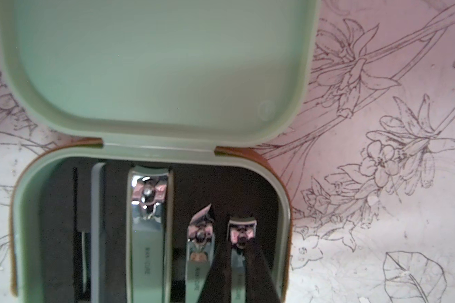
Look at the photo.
* **forward distance from the fingertips along the approach axis to the small clipper at (242,233) (metres):** 0.005
* **finger-to-file at (98,241) gap (metres):** 0.059
* **pre-approach end effector alignment for the mid clipper at (200,241) (metres; use signs: + is right and up):** (-0.017, 0.000)
* **the small clipper at (242,233) vertical misalignment, end effector frame (metres; count up as positive):** 0.005
